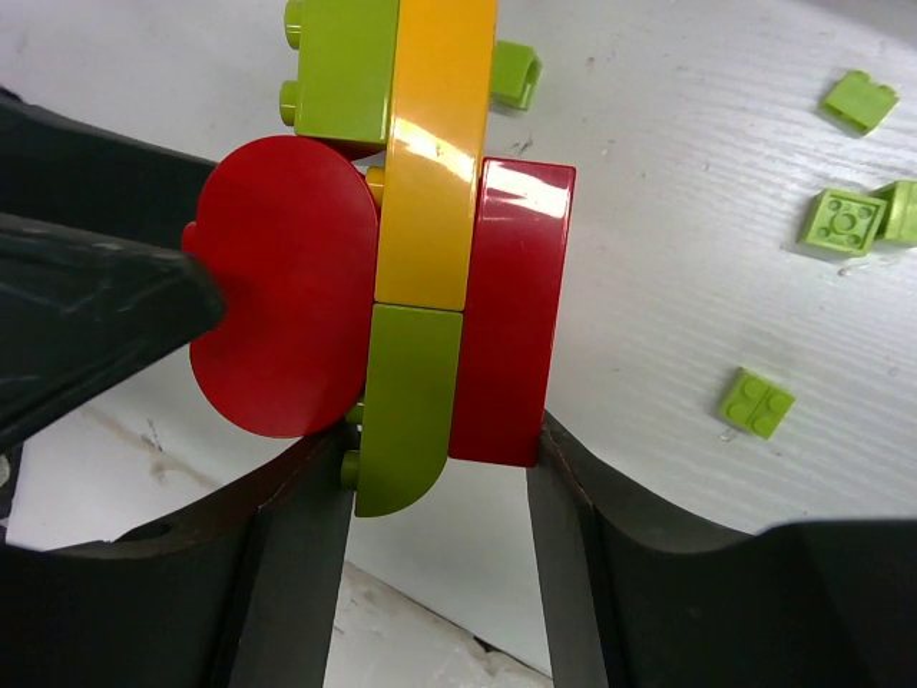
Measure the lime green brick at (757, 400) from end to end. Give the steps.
Actual size: about 1.6 cm
Edge pixels: (743, 428), (768, 381)
Size in the image = sqrt((768 - 743)^2 + (428 - 381)^2) = 53 px
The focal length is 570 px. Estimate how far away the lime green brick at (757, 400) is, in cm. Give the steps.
Distance from the camera = focal length * actual size / size in the image = 570 * 1.6 / 53 = 17.2 cm
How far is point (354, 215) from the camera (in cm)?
11.3
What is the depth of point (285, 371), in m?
0.120
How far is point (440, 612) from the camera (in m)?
0.229
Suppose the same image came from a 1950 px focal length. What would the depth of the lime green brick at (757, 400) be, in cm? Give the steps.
Distance from the camera = focal length * actual size / size in the image = 1950 * 1.6 / 53 = 58.9 cm
